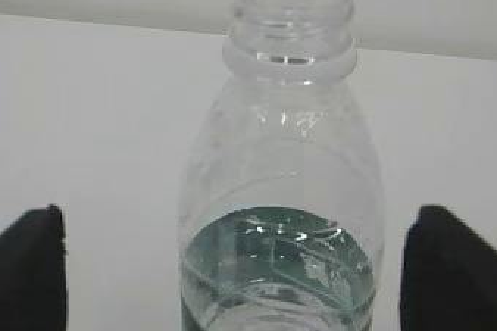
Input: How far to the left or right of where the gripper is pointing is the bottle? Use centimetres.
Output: 1.4 centimetres to the right.
